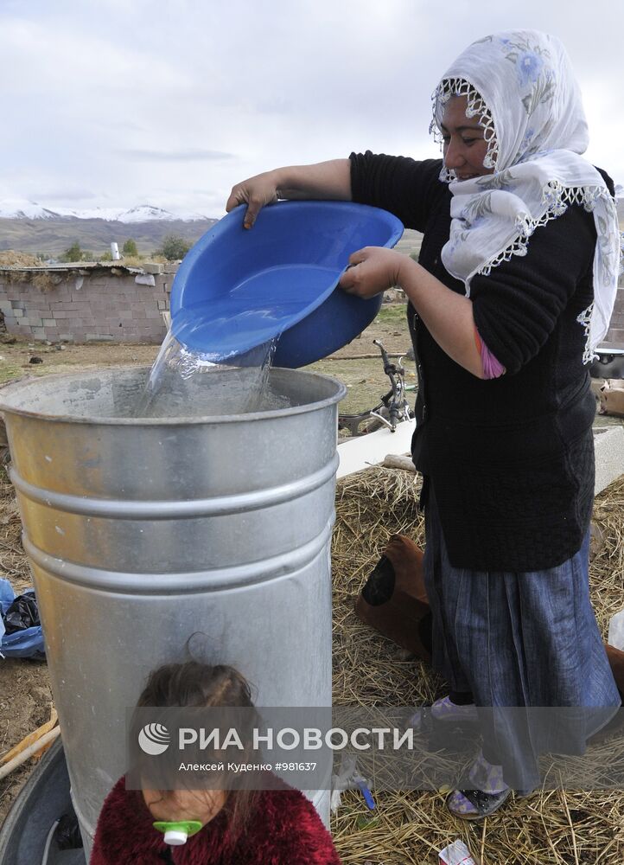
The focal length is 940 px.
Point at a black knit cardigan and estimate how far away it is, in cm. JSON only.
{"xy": [512, 414], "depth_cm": 179.0}
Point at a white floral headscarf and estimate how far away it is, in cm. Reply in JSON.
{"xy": [525, 163], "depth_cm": 161.7}
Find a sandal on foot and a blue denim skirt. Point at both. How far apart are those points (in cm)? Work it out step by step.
Sandal on foot: at (475, 803), depth ≈ 210.9 cm
Blue denim skirt: at (520, 653), depth ≈ 199.2 cm
Difference across the image ≈ 37.2 cm
Depth difference = 210.9 - 199.2 = 11.7 cm
Total distance = sqrt(difference across the image^2 + depth difference^2) = sqrt(37.2^2 + 11.7^2) = 39.0 cm
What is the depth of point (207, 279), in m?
2.08
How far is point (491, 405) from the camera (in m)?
1.79
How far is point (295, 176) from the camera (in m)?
2.05
